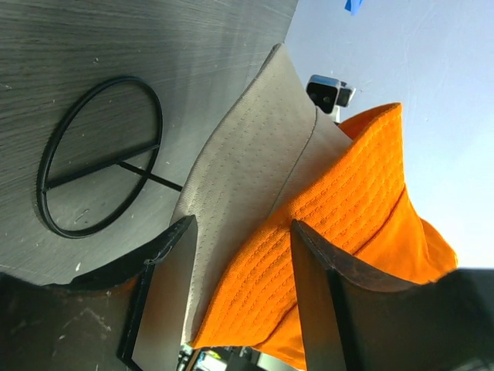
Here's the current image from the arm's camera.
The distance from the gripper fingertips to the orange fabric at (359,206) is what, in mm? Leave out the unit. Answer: 66
